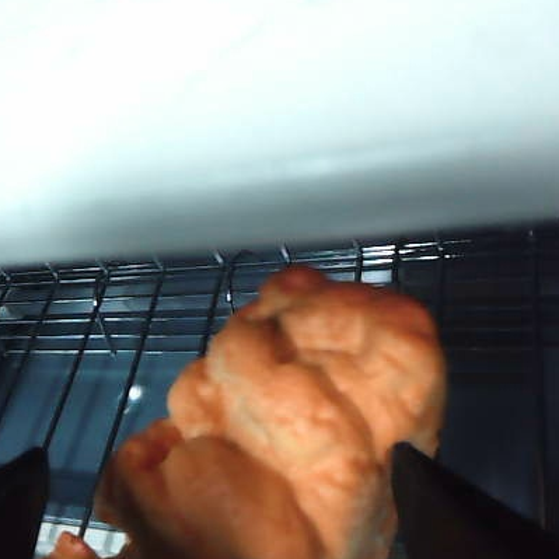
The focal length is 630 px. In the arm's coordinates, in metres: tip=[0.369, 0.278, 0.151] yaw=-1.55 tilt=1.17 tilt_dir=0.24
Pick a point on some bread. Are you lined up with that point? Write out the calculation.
Bread: pixel (306, 429)
Going straight down, the gripper lands at: (223, 466)
Error right in the image: about 0.020 m
Error up in the image: about -0.001 m
Image right, in the arm's axes = (cos(yaw), sin(yaw)) = (cos(-1.55), sin(-1.55)) = (0.021, -1.000)
Image up, in the arm's axes = (-sin(yaw), cos(yaw)) = (1.000, 0.021)
Move = error right * image right + error up * image up = 0.020 * (0.021, -1.000) + (-0.001) * (1.000, 0.021) = (-0.001, -0.020) m
Goal = tip + move = (0.369, 0.278) + (-0.001, -0.020) = (0.368, 0.258) m
Length of the move = sqrt((-0.001)^2 + (-0.020)^2) = 0.02002 m
Lined up (within 0.02 m)? 0.02002 >= 0.02, so no
